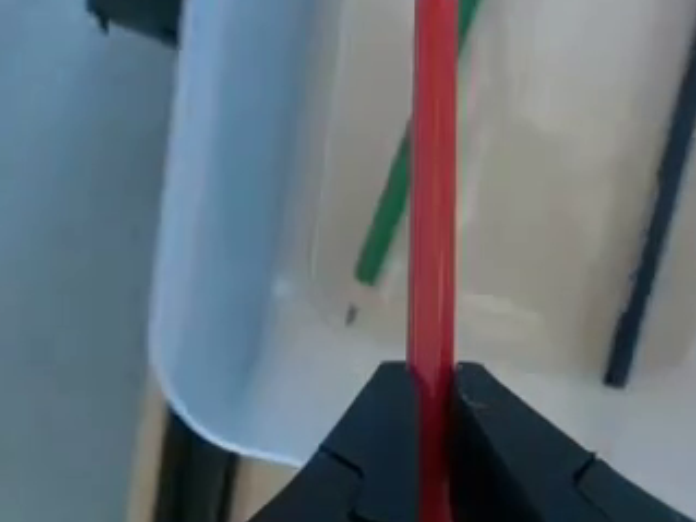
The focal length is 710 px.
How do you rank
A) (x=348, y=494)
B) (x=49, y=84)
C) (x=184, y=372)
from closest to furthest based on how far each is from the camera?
(x=348, y=494) < (x=184, y=372) < (x=49, y=84)

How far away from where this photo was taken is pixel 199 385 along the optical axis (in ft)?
0.561

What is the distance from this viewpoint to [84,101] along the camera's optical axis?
1.182 m

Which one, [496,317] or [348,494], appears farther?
[496,317]

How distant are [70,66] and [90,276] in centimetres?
34.7

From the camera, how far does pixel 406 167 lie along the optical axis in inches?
8.13

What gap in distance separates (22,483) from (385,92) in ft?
4.228

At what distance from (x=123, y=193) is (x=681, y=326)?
1093 millimetres

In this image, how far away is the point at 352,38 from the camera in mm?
213

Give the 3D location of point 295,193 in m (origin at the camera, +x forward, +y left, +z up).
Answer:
(0.219, 0.016, 0.021)

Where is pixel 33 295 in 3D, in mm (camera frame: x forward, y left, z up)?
(1233, 539, -61)

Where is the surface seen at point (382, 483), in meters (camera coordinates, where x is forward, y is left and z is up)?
(0.067, -0.003, -0.021)

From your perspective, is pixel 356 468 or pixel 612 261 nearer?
pixel 356 468

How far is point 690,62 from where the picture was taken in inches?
7.61

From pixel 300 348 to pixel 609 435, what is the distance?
9.8 centimetres

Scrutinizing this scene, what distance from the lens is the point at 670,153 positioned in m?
0.196

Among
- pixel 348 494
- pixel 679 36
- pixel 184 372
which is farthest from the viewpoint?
pixel 679 36

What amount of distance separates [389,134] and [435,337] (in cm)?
12.1

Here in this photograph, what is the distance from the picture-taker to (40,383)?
4.081 feet

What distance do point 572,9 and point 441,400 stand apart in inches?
5.78

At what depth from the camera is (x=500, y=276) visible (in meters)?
0.206

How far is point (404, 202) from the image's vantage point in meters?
0.210

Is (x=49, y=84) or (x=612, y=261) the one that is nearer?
(x=612, y=261)
